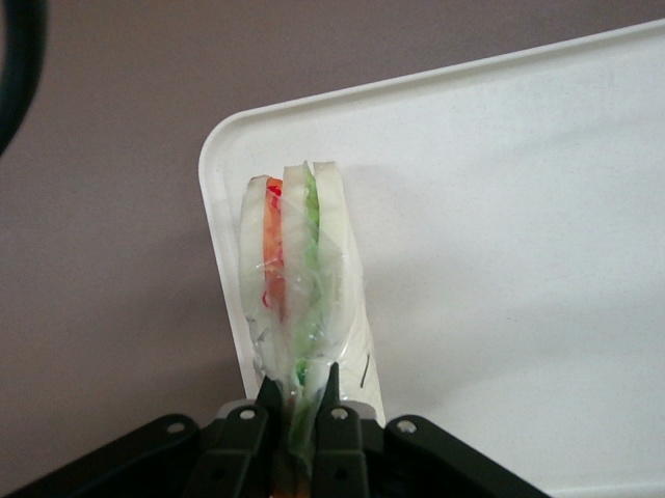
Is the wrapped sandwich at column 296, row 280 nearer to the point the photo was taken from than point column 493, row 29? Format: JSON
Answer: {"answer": true}
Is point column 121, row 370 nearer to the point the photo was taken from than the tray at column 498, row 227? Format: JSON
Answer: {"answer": false}
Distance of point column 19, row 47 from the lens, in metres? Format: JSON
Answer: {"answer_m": 0.250}
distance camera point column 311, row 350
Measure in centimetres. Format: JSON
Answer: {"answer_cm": 14.0}
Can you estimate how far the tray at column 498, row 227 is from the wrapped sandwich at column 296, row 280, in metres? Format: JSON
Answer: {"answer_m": 0.137}
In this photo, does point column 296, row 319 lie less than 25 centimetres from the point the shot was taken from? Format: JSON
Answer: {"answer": true}
